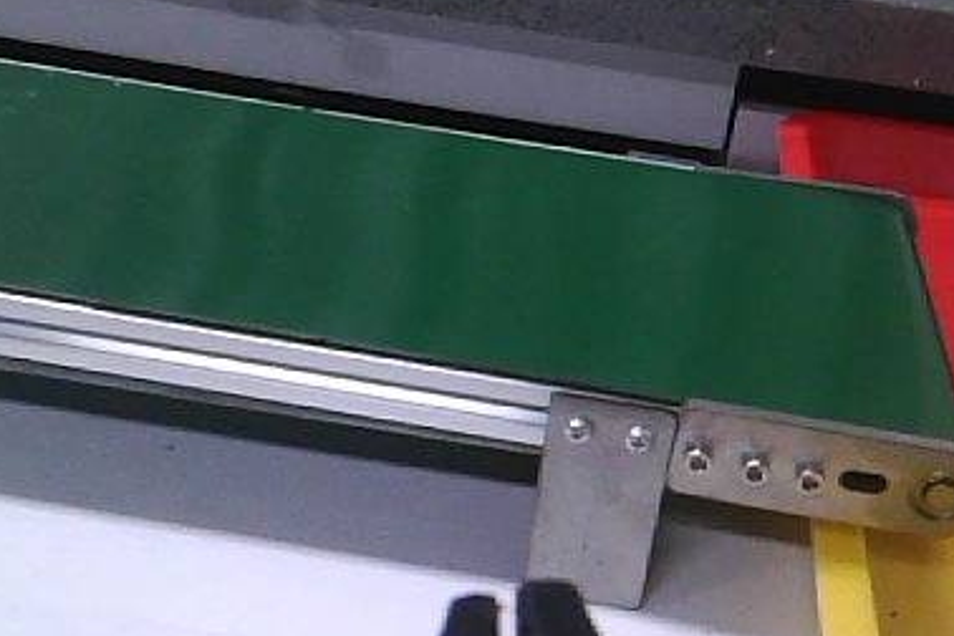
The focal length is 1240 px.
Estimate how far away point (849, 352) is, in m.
0.347
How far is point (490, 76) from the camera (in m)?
0.633
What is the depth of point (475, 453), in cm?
40.5
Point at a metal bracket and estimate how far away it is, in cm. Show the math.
Location: (606, 450)
Opposite edges: (541, 492), (656, 509)
Size in the image = √((656 - 541)² + (509 - 492)²) = 116 px
Real size ≈ 3.1 cm
Distance = focal length · real size / size in the image = 1240 · 3.1 / 116 = 33.1 cm
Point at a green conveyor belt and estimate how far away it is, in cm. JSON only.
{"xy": [546, 263], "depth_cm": 37.5}
